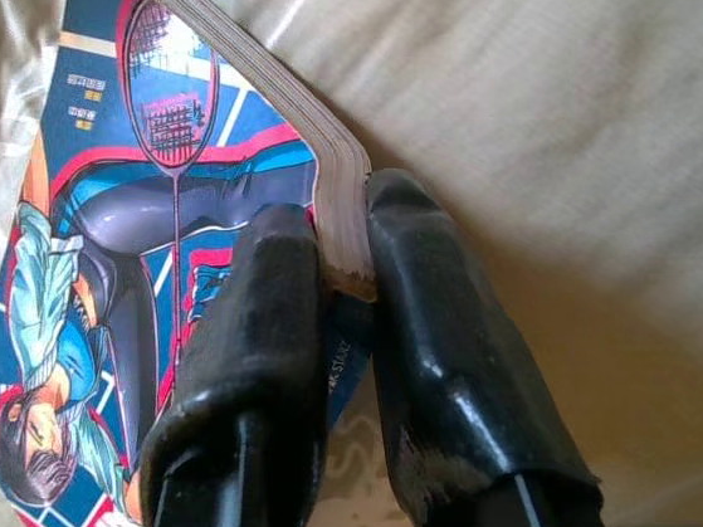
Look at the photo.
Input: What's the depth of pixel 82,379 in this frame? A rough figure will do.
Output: Pixel 82,379 is at a depth of 165 millimetres.
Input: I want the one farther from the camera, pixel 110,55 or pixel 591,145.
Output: Of pixel 110,55 and pixel 591,145, the more distant from the viewpoint is pixel 110,55.
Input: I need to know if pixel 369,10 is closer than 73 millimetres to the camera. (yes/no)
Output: No
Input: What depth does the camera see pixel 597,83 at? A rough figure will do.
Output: From the look of it, pixel 597,83 is 89 millimetres from the camera.
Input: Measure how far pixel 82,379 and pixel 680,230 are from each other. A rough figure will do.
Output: Measured point to point, pixel 82,379 and pixel 680,230 are 172 millimetres apart.
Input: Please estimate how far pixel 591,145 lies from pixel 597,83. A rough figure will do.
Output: As the crow flies, pixel 591,145 to pixel 597,83 is 11 millimetres.
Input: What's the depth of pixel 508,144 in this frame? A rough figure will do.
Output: Looking through the camera, pixel 508,144 is about 97 millimetres away.
